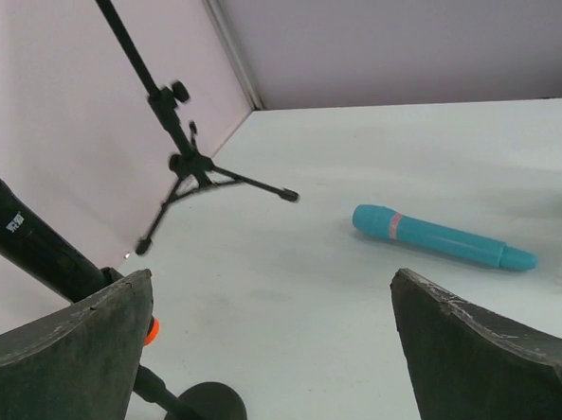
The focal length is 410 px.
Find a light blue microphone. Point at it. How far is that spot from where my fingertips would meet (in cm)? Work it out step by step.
Where the fingertips would meet: pixel (271, 280), depth ≈ 14.9 cm
Light blue microphone: pixel (383, 222), depth ≈ 56.8 cm
Forward = object depth − fingertip depth = 56.8 − 14.9 = 41.9 cm
Right of the fingertips ≈ 15.1 cm
Down from the fingertips ≈ -2.6 cm
Distance = √(forward² + right² + down²) = √(41.9² + 15.1² + (-2.6)²) = 44.6 cm
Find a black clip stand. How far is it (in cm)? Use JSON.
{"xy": [190, 165], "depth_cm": 46.1}
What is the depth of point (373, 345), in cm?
48.3
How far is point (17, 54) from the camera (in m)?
0.622
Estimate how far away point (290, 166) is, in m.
0.803
